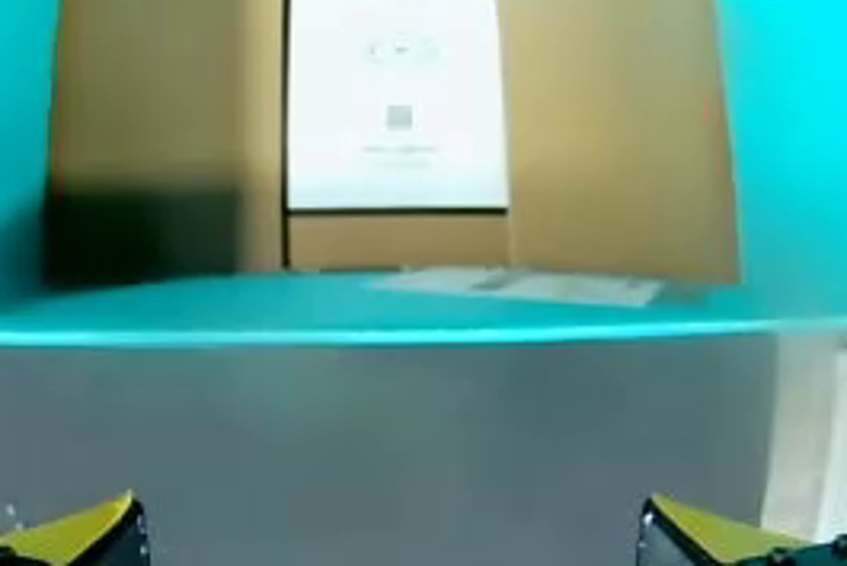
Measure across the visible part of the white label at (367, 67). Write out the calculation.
Physical size ≈ 11.3 cm
Endpoints: (289, 67), (500, 67)
Size in the image = 500 − 289 = 211 px
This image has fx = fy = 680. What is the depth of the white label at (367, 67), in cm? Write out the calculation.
Distance from the camera = focal length × physical size ÷ size in the image = 680 × 11.3 ÷ 211 = 36.4 cm
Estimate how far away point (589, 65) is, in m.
0.349
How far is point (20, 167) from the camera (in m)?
0.312
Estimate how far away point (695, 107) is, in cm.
34.8
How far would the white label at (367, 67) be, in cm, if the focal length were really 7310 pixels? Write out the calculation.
Distance from the camera = focal length × physical size ÷ size in the image = 7310 × 11.3 ÷ 211 = 391.5 cm
